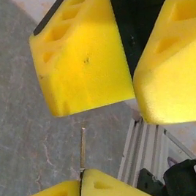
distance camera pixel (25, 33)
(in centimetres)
Its depth is about 67.1 centimetres.

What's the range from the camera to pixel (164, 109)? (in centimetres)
7.5 centimetres.

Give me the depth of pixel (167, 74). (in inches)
The camera is 2.8 inches from pixel (167, 74).

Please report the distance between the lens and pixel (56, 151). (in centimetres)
Close to 51.5 centimetres.

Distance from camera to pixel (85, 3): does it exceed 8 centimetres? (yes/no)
yes

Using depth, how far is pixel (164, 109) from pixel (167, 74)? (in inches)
About 0.4 inches.

